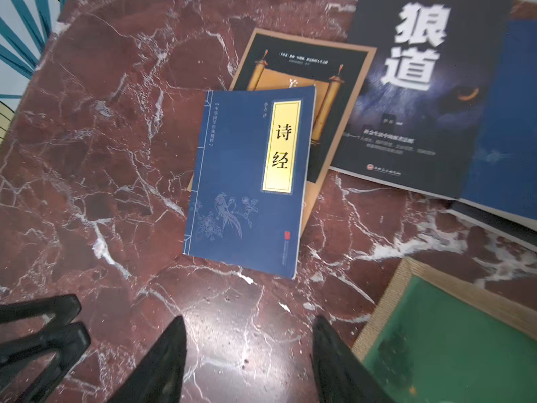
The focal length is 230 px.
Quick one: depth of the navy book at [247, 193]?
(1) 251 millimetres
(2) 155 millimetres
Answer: (1) 251 millimetres
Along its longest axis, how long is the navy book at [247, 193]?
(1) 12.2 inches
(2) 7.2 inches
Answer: (2) 7.2 inches
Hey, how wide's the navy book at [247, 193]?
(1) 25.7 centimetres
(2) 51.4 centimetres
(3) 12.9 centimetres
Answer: (3) 12.9 centimetres
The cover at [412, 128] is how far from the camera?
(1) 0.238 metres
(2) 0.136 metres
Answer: (1) 0.238 metres
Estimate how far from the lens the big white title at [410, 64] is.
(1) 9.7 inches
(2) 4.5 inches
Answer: (1) 9.7 inches
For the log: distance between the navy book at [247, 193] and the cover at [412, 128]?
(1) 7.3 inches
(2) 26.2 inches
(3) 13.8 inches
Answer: (1) 7.3 inches
